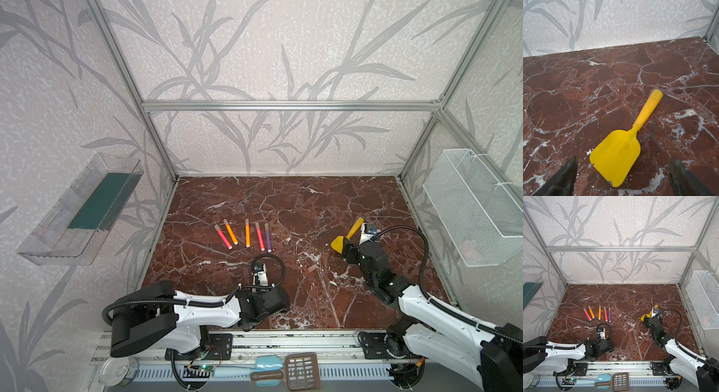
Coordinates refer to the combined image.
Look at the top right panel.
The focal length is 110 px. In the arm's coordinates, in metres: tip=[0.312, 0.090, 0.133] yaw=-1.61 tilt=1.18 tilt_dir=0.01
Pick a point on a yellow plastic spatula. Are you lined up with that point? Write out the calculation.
Yellow plastic spatula: pixel (647, 112)
Where the gripper would land if lowered vertically: (629, 180)
Error right in the image ~ 0.047 m
Error up in the image ~ 0.112 m
Image right, in the arm's axes = (cos(yaw), sin(yaw)) = (cos(-1.61), sin(-1.61)) = (-0.039, -0.999)
Image up, in the arm's axes = (-sin(yaw), cos(yaw)) = (0.999, -0.039)
Move = error right * image right + error up * image up = 0.047 * (-0.039, -0.999) + 0.112 * (0.999, -0.039) = (0.110, -0.051) m
Goal = tip + move = (0.312, 0.090) + (0.110, -0.051) = (0.422, 0.039) m
Length of the move = sqrt(0.110**2 + (-0.051)**2) = 0.121 m
Lined up (within 0.02 m)? 0.121 >= 0.02, so no
